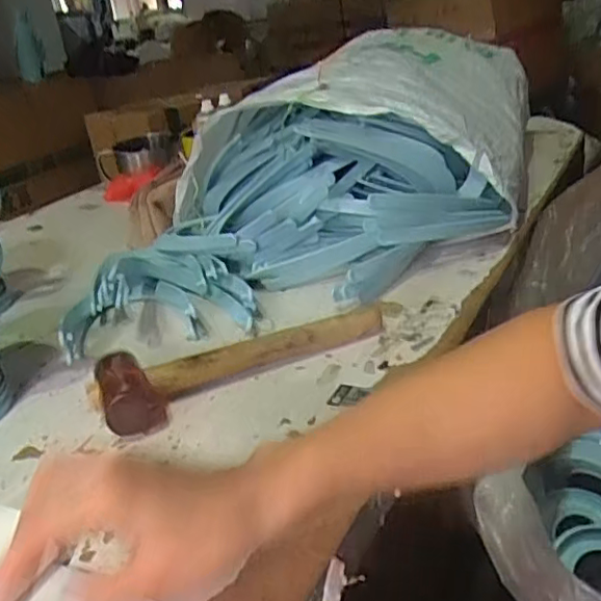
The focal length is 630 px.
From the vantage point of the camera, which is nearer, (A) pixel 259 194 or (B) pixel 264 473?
(B) pixel 264 473

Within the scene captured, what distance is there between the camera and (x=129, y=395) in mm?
522

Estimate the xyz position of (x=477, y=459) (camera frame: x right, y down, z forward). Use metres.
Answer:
(0.104, 0.093, 0.371)

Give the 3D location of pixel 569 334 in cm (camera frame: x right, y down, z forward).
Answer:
(15.5, 1.9, 36.4)

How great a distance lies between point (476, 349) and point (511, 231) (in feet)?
1.438

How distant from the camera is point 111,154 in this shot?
1.280m

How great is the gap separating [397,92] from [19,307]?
0.582 metres

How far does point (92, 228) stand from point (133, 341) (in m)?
0.551

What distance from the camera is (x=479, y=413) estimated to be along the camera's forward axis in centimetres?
36.8

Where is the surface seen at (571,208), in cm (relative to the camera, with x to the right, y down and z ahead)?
(39.3, -13.4, 91.7)

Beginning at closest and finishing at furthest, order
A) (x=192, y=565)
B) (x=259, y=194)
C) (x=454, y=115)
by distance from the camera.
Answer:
(x=192, y=565) → (x=454, y=115) → (x=259, y=194)

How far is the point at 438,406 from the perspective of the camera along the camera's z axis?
36.7 centimetres

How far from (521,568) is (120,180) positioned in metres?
1.052

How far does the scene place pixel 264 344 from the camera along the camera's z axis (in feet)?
1.950

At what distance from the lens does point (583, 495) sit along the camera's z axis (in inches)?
34.86

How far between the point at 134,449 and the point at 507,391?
0.998 ft

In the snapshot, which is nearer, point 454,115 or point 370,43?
point 454,115

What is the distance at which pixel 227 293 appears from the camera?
76.5 centimetres

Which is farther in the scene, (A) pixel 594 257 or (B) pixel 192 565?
(A) pixel 594 257

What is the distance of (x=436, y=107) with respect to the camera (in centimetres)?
80.2

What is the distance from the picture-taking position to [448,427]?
14.29 inches

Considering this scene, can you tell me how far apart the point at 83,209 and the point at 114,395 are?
2.718 ft

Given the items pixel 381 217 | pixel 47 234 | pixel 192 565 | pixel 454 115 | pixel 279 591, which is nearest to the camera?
pixel 192 565
